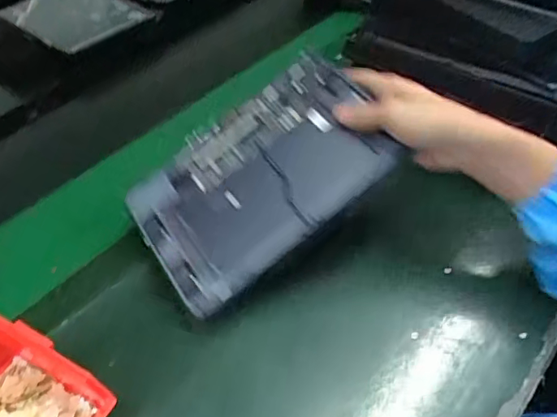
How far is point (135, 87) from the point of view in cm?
98.8

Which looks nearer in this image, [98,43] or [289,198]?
[289,198]

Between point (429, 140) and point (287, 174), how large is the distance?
12.9cm

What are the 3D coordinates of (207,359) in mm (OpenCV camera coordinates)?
(-63, 133, 452)

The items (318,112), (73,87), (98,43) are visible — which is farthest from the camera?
(73,87)

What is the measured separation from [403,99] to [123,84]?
2.247 feet

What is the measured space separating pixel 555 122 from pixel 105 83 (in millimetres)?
740

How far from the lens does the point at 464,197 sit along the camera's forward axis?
18.34 inches

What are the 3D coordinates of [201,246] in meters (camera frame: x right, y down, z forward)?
(-0.071, 0.035, 0.475)

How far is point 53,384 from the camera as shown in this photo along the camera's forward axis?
0.417m

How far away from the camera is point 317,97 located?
1.636 feet

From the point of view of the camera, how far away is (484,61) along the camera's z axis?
52.8 cm

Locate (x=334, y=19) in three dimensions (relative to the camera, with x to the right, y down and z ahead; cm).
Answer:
(6.9, -23.3, 63.2)

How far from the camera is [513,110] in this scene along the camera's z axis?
1.861 ft

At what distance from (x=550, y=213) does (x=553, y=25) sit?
166 millimetres

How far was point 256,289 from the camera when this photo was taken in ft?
1.480

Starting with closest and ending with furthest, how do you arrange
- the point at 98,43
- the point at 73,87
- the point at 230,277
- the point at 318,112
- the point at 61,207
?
the point at 230,277
the point at 318,112
the point at 61,207
the point at 98,43
the point at 73,87

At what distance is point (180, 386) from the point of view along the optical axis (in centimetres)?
44.0

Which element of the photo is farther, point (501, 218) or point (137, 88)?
point (137, 88)

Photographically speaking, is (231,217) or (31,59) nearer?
(231,217)

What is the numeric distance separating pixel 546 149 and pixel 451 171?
0.075 meters

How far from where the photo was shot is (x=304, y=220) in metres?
0.460

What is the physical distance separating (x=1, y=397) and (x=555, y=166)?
488 millimetres
